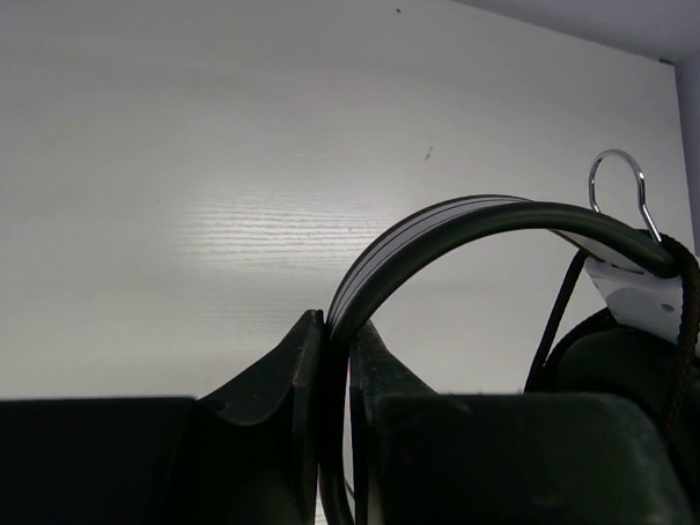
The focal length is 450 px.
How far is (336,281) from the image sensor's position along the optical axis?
42.5cm

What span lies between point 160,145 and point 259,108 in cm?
9.5

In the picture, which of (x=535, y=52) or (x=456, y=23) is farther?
(x=535, y=52)

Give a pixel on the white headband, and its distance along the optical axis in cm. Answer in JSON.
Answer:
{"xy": [444, 224], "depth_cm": 12.5}

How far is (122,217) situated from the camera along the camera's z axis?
0.36m

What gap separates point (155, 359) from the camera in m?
0.36

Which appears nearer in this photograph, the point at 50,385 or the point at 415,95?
the point at 50,385

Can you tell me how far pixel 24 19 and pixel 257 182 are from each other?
8.22 inches

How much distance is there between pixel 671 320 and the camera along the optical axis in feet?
0.49

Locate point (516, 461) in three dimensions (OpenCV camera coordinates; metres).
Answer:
(0.012, 0.014, 0.031)

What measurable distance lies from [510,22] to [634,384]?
0.53m

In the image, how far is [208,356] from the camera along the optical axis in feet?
1.22

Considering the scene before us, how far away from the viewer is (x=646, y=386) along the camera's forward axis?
16.0cm

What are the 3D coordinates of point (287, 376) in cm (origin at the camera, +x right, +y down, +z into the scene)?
(-1.2, 2.3, 9.0)

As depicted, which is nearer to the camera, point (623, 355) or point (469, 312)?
point (623, 355)

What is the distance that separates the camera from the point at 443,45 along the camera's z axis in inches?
20.04

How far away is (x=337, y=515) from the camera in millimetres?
113

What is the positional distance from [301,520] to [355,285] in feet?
0.21
